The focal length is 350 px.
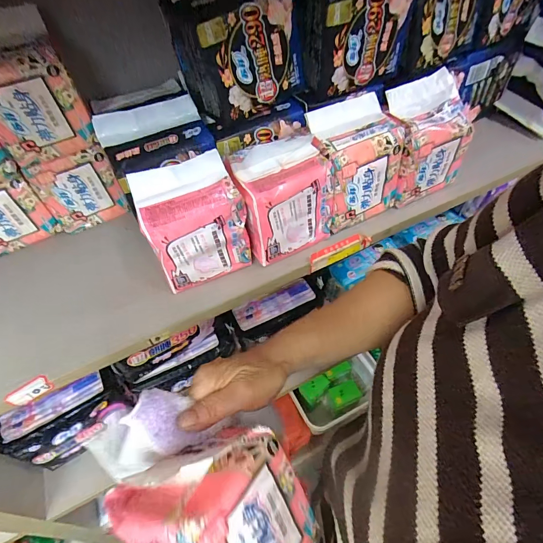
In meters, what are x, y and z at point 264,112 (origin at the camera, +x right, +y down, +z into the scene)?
(-0.008, -0.186, 0.404)

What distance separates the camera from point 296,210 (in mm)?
356

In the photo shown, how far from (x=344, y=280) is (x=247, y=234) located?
0.359m

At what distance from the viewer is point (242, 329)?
0.569m

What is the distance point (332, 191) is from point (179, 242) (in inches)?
6.67

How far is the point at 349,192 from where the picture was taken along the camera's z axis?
1.259 ft

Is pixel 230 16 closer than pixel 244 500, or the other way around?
pixel 244 500

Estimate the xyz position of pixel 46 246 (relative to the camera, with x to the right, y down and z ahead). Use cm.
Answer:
(-29.3, -3.2, 45.1)

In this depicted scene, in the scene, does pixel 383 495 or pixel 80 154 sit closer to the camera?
pixel 383 495

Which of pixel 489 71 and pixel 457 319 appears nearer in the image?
pixel 457 319

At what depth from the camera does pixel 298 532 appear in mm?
235

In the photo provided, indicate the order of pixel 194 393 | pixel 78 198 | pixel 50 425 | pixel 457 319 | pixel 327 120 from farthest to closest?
pixel 50 425 → pixel 78 198 → pixel 327 120 → pixel 194 393 → pixel 457 319

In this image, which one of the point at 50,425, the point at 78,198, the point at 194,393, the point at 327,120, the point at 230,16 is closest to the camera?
the point at 194,393

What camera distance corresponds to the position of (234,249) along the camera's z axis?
371 mm

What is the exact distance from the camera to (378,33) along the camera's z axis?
36.8 cm

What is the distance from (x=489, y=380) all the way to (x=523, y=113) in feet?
1.675

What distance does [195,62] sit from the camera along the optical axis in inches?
13.57

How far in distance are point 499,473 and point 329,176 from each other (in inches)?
10.69

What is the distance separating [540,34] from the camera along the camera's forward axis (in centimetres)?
45.2

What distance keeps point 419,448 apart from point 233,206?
24.2 cm

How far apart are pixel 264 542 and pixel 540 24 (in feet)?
2.121

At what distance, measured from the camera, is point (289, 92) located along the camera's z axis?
1.319 ft

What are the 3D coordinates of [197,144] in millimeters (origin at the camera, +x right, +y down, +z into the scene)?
(-81, -139, 380)
